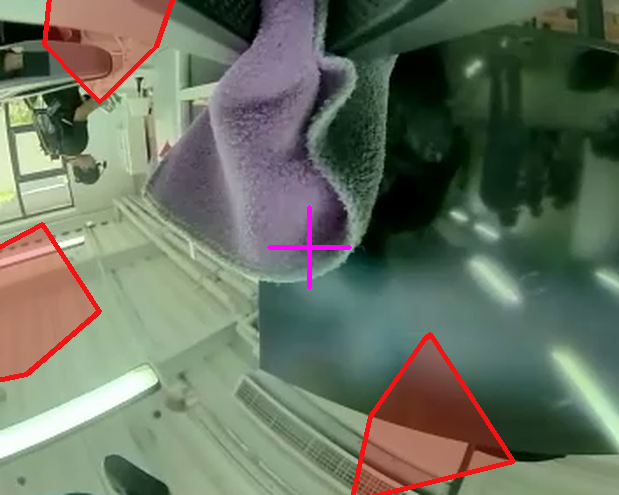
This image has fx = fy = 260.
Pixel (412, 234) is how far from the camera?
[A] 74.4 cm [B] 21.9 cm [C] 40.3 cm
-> C
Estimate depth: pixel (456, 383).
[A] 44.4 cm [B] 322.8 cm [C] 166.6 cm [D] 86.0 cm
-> A
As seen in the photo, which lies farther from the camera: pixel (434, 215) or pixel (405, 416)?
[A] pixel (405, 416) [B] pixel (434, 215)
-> A
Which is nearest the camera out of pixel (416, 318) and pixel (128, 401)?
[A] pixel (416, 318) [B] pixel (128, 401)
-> A
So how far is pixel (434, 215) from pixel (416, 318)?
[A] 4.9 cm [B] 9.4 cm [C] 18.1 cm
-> C
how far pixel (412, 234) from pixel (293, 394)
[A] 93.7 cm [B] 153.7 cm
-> B
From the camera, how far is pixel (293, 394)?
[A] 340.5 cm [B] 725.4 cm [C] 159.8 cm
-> C
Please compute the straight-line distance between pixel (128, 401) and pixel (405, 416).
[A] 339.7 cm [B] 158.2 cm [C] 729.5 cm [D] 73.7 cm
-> B
